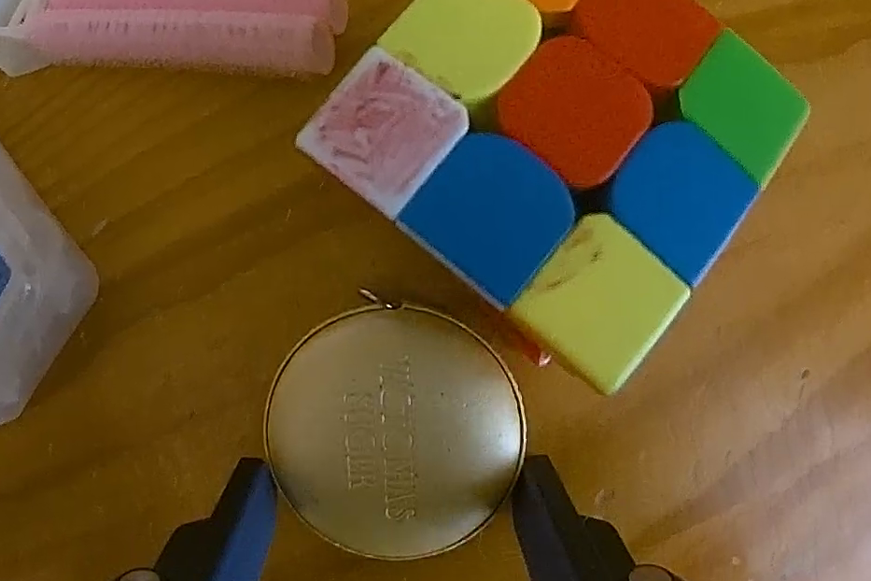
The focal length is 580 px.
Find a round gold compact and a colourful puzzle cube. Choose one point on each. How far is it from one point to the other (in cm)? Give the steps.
Round gold compact: at (395, 427), depth: about 11.1 cm
Colourful puzzle cube: at (576, 102), depth: about 6.9 cm
Offset across the image: about 5.5 cm
Depth offset = 11.1 - 6.9 = 4.2 cm
Straight-line distance = sqrt(offset across the image^2 + depth offset^2) = sqrt(5.5^2 + 4.2^2) = 6.9 cm
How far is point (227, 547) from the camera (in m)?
0.086
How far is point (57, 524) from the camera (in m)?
0.145
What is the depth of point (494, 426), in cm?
11.1
